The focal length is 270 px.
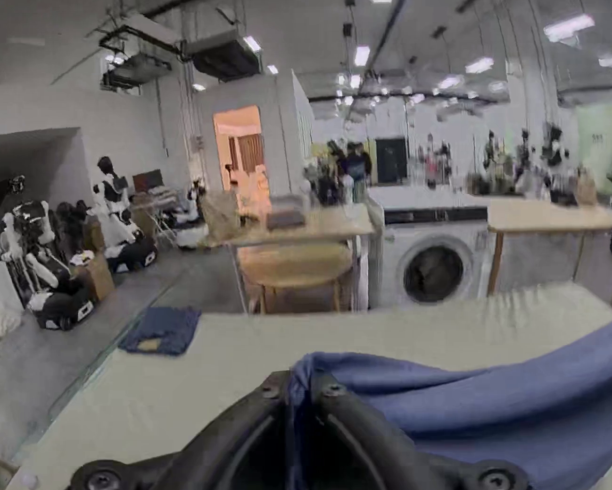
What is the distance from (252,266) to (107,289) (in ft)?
6.38

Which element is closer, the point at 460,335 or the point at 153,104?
the point at 460,335

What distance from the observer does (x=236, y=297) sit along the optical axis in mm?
2288

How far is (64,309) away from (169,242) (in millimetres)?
2486

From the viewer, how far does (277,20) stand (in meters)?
5.64

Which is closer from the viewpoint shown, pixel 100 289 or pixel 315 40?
pixel 100 289

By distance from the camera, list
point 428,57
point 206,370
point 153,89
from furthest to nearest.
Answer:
point 428,57, point 153,89, point 206,370

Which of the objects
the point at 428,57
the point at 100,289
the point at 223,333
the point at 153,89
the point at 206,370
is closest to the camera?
the point at 206,370

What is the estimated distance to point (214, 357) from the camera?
29.42 inches

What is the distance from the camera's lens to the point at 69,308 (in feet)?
5.73

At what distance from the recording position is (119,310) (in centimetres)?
211.7

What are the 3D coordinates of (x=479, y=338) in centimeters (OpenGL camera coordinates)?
(54.9, -28.6, -70.1)

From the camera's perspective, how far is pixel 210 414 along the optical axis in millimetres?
539

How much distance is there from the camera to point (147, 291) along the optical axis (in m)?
2.48

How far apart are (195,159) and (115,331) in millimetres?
4686

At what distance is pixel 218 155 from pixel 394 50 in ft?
19.74

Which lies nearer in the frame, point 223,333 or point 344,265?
point 223,333

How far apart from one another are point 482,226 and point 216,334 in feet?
4.37

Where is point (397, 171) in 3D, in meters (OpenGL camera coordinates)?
(2.660, 2.131, -7.338)

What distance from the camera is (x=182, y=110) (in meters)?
4.97

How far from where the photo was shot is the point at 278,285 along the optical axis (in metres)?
1.51

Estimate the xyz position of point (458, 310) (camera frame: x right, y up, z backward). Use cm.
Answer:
(55.8, -23.4, -86.1)

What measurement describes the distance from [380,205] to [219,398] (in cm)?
108.1
